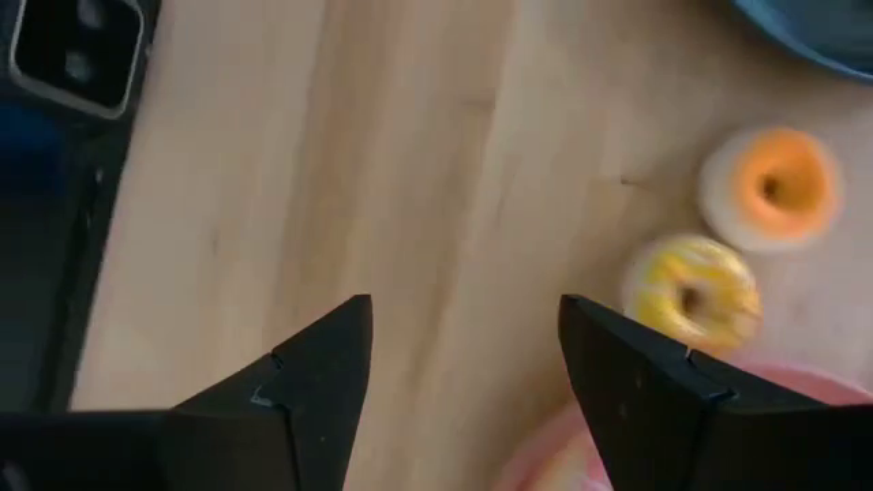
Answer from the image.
> How much does the wrist need to advance for the fingertips to be even with the orange donut at pixel column 771, row 184 in mm? Digits only.
63
> How do I reposition the tool tip sideways and up or down so it's aimed at the orange donut at pixel column 771, row 184 in mm? Digits only. Count right and down as positive.
(113, -20)
